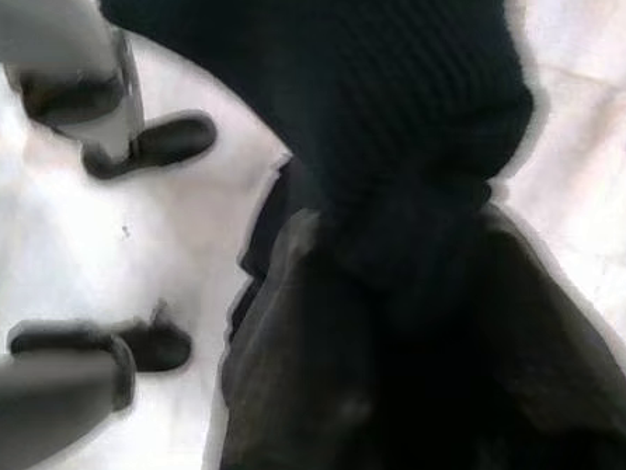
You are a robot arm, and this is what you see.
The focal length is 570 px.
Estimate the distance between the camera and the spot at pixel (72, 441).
36.3 centimetres.
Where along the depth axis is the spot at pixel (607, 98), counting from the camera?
81.8 centimetres.
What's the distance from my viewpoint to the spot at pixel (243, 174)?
78.3 centimetres.
